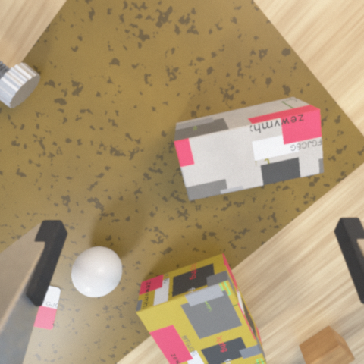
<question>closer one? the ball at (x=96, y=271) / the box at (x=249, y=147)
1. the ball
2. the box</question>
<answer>2.</answer>
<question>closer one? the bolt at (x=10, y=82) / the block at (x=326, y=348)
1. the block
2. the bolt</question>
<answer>2.</answer>
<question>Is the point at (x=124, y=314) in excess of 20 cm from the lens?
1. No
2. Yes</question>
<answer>2.</answer>
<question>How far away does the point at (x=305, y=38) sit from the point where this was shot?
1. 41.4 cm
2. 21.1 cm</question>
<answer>2.</answer>
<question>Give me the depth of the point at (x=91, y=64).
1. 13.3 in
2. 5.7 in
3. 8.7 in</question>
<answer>3.</answer>
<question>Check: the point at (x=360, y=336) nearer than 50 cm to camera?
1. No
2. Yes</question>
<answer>2.</answer>
